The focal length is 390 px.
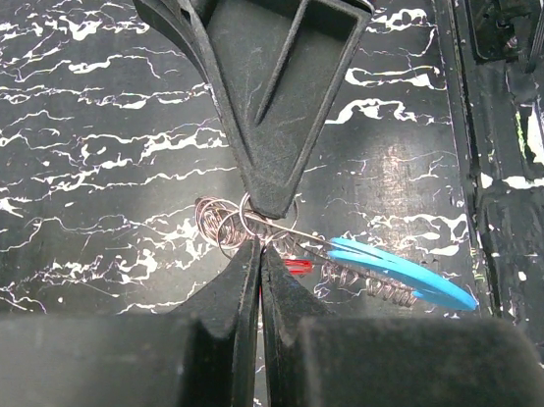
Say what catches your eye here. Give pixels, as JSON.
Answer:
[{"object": "keyring", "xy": [397, 271]}, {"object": "red key", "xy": [299, 267]}]

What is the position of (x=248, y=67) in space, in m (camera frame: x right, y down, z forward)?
(-0.009, -0.052, 0.147)

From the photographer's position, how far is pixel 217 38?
0.147 metres

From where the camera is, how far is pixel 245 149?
0.476ft

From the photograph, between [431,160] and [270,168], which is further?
[431,160]

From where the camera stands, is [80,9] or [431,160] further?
[80,9]

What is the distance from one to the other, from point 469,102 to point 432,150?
0.067 m

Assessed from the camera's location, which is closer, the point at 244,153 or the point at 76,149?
the point at 244,153

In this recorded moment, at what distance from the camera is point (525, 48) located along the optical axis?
1.295ft

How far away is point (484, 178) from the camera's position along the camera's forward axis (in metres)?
0.380

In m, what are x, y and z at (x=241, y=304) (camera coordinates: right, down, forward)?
(-0.007, 0.023, 0.087)

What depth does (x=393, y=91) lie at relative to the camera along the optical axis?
0.406 metres

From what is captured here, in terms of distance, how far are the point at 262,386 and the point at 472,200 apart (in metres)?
0.268

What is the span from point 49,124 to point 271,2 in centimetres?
39.5

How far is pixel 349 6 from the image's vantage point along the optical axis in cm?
13.6

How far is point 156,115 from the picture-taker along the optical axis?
1.405 feet

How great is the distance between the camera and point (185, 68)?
438mm

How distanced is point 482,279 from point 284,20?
0.319 metres
